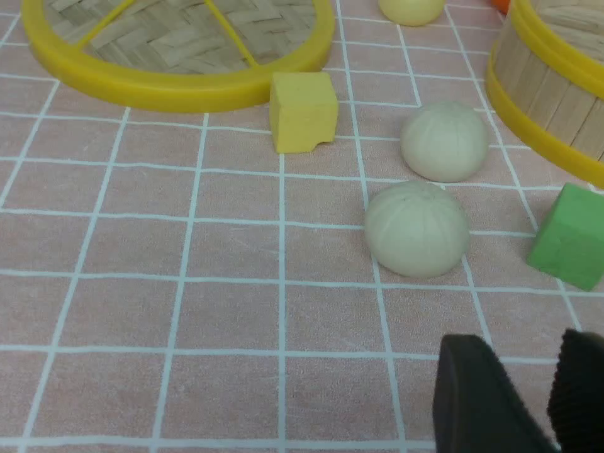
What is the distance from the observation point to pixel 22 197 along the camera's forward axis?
313mm

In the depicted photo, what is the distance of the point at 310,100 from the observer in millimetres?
344

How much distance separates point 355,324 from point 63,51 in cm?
27.2

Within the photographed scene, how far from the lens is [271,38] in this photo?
421 millimetres

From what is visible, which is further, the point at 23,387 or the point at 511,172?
the point at 511,172

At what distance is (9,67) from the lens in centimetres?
39.9

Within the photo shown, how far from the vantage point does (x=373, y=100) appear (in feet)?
1.382

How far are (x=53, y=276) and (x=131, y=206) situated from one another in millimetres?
60

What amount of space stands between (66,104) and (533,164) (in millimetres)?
315

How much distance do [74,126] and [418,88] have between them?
0.249m

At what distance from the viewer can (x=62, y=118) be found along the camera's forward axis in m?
0.367

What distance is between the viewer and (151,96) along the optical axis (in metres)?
0.375

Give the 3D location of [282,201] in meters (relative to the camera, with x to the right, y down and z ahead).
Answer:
(-0.012, -0.015, 0.337)

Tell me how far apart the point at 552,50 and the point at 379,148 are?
0.409ft

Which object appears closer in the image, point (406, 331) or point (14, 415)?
point (14, 415)

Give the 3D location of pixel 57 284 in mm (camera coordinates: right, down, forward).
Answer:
(-118, 28, 276)

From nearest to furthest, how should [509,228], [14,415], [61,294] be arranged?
[14,415] < [61,294] < [509,228]

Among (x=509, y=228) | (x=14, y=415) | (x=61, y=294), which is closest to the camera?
(x=14, y=415)

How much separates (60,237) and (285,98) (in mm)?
149

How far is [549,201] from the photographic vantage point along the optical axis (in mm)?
364

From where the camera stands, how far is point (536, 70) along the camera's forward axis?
381 millimetres

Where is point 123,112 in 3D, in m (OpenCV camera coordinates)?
(-0.118, -0.076, 0.378)

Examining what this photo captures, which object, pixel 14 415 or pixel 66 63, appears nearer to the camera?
pixel 14 415
